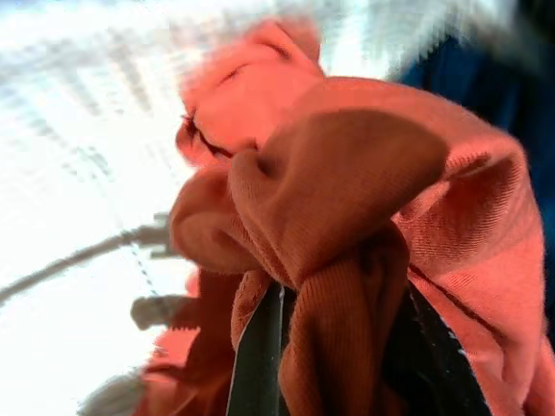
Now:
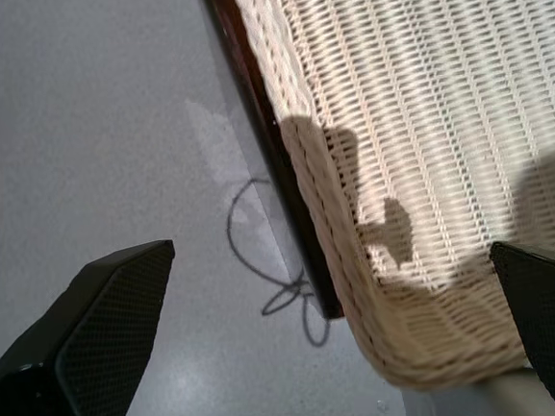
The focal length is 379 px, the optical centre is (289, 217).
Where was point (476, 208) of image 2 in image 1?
out of view
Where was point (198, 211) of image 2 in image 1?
out of view
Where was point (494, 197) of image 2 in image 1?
out of view
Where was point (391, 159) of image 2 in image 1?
out of view
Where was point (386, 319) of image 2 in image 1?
out of view
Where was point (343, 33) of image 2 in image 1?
out of view
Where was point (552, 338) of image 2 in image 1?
on the gripper
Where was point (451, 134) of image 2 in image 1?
out of view
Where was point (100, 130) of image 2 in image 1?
out of view
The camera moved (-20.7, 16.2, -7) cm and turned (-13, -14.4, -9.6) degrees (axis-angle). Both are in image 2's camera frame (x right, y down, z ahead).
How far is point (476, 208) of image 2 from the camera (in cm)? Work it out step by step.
In image 1: out of view, so can't triangulate
Estimated depth ≈ 25.5 cm
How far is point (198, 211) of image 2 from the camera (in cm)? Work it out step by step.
In image 1: out of view, so can't triangulate
Estimated depth ≈ 63.1 cm
